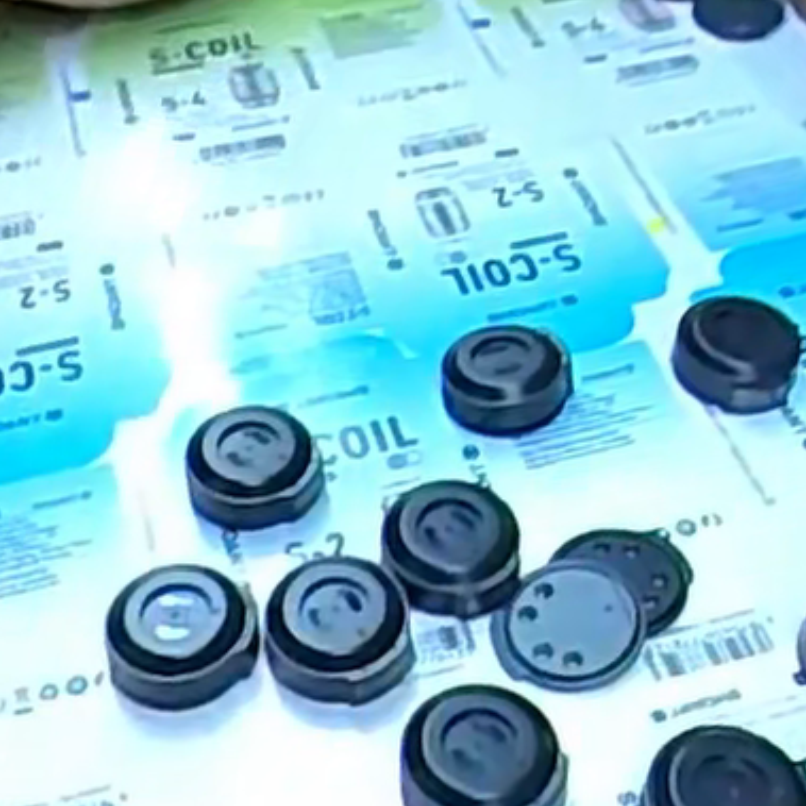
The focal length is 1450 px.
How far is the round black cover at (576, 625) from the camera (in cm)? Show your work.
Edges: (490, 625), (645, 625)
Actual span ≈ 3.2 cm
Span in pixels = 645 - 490 = 155 px
Distance from the camera = focal length · actual span / span in pixels = 1450 · 3.2 / 155 = 29.9 cm
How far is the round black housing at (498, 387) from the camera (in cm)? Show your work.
Edges: (441, 380), (573, 380)
Actual span ≈ 3.2 cm
Span in pixels = 573 - 441 = 132 px
Distance from the camera = focal length · actual span / span in pixels = 1450 · 3.2 / 132 = 35.2 cm
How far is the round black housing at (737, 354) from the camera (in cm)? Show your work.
Edges: (671, 353), (802, 353)
Actual span ≈ 3.2 cm
Span in pixels = 802 - 671 = 131 px
Distance from the camera = focal length · actual span / span in pixels = 1450 · 3.2 / 131 = 35.4 cm
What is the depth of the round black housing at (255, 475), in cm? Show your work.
Edges: (185, 468), (323, 468)
Actual span ≈ 3.2 cm
Span in pixels = 323 - 185 = 138 px
Distance from the camera = focal length · actual span / span in pixels = 1450 · 3.2 / 138 = 33.6 cm
